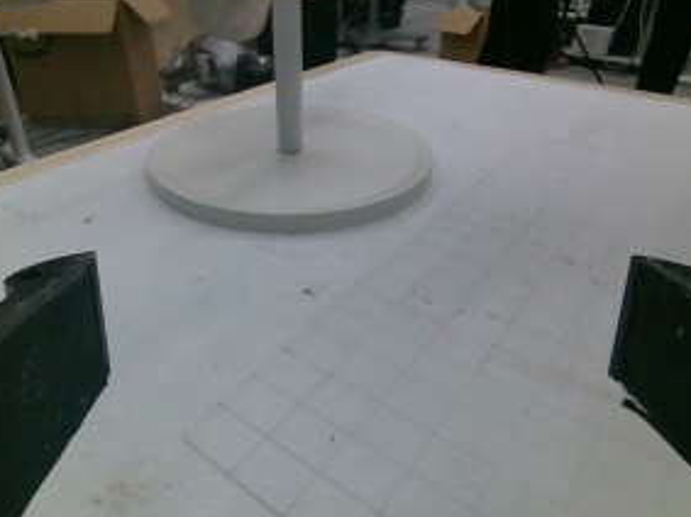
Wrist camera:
From the lens, the spot at pixel [618, 135] is about 476 mm away.
The real-world distance between the spot at pixel [40, 20] and the spot at pixel [343, 149] is approximately 2012 mm.
From the lens, the spot at pixel [311, 345] is about 236 mm away.
Looking through the camera, the spot at pixel [343, 149] is about 396 mm away.
Comparing the spot at pixel [387, 30] and the spot at pixel [599, 376], the more distant object is the spot at pixel [387, 30].
Looking through the camera, the spot at pixel [40, 20] is about 1854 mm away.
By my estimate, the spot at pixel [15, 498] is 63 mm from the camera.
